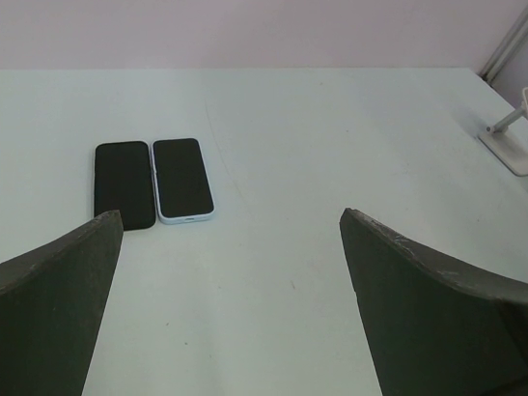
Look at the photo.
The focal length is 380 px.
Question: Width of the black phone located at [124, 183] please. [cm] Round it.
Answer: 8 centimetres

Question: Find the real distance, not the image one, between the black phone located at [124, 183] and the white stand located at [497, 137]. [cm] Round it.
Answer: 69 centimetres

